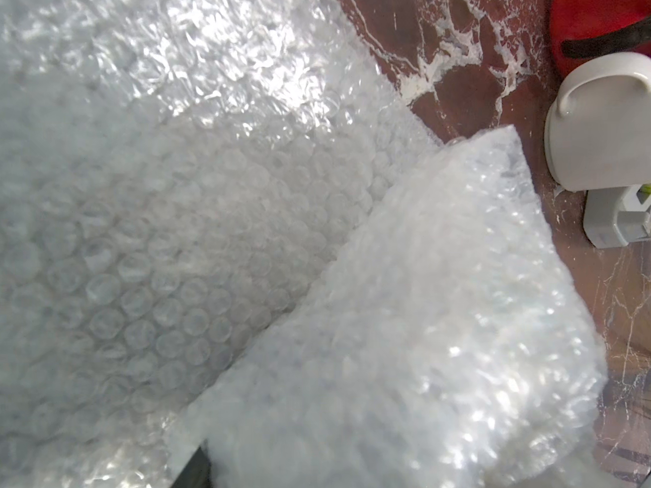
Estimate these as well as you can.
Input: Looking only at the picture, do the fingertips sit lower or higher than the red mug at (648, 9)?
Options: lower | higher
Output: lower
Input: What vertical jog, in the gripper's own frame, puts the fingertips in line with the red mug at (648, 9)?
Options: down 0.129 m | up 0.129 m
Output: up 0.129 m
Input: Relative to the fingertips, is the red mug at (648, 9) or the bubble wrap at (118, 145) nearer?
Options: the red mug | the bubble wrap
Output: the bubble wrap
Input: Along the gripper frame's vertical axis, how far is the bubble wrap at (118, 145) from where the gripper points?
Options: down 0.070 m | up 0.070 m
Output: up 0.070 m
